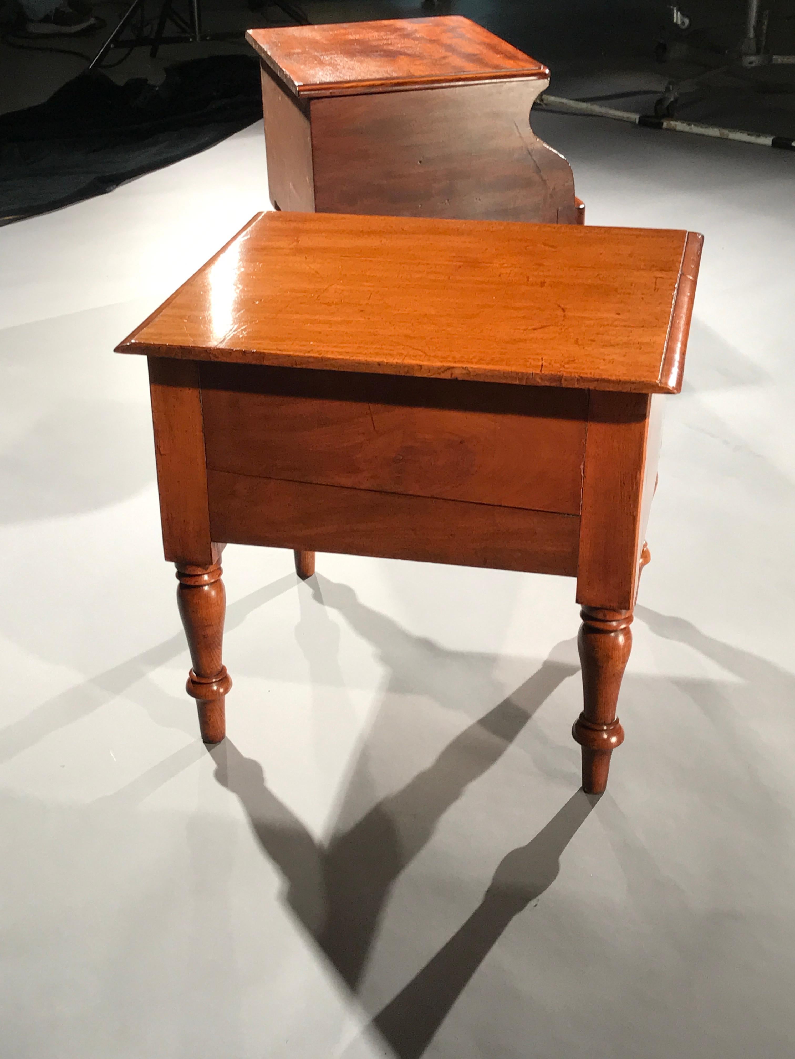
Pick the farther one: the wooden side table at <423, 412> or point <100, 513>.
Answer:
point <100, 513>
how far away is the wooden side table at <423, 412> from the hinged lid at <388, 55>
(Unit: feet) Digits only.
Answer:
3
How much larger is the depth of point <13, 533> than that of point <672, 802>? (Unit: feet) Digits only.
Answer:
2
